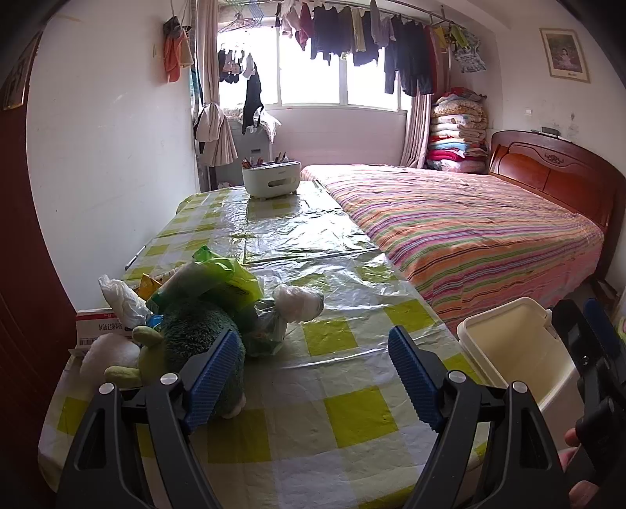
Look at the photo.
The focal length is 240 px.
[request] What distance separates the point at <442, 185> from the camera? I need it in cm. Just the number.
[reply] 110.2
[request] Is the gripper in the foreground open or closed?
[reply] The gripper is open.
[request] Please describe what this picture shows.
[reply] The picture shows a bedroom with a bed, a table draped in a checked cloth and holding various items, laundry hanging by a bright window, and gripper jaws in the foreground.
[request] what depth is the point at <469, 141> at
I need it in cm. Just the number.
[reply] 200.2
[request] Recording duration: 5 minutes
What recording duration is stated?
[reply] The stated recording duration is 5 minutes.
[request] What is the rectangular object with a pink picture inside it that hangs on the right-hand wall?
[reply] It is a framed picture.
